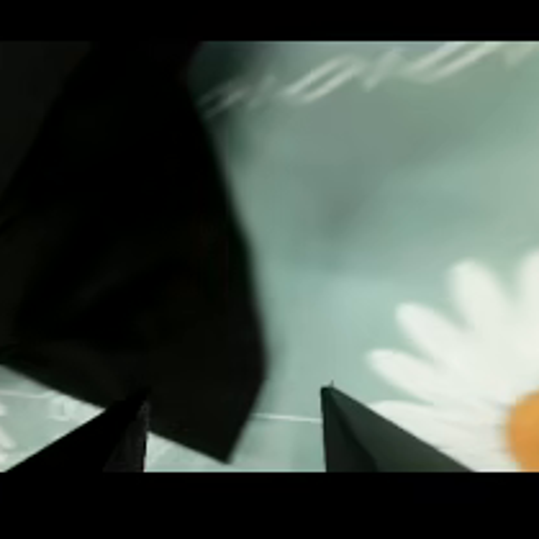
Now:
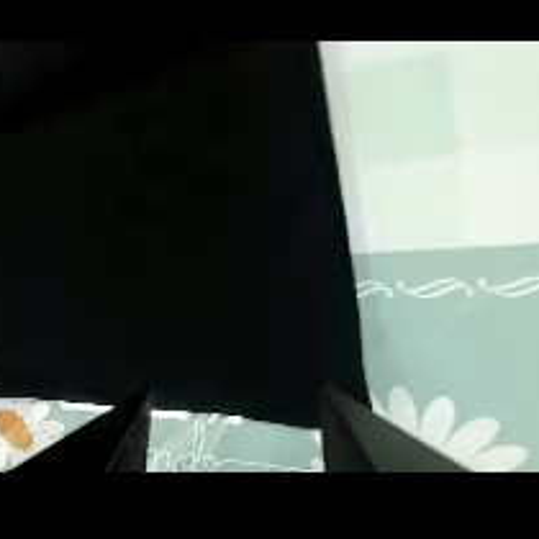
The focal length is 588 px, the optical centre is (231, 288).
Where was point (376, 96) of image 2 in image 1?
out of view
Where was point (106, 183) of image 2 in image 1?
out of view
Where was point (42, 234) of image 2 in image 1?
out of view
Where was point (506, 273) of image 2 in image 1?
out of view
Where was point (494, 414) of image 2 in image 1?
out of view
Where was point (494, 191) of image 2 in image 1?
out of view
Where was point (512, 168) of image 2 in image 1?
out of view
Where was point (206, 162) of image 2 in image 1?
out of view
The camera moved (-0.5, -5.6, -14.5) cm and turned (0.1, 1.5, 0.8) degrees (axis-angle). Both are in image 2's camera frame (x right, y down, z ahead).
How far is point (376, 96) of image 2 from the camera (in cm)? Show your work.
Match in image 1: out of view, so can't triangulate
Depth by eye ≈ 25.7 cm
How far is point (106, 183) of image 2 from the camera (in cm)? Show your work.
Match in image 1: out of view, so can't triangulate
Depth by eye ≈ 33.7 cm
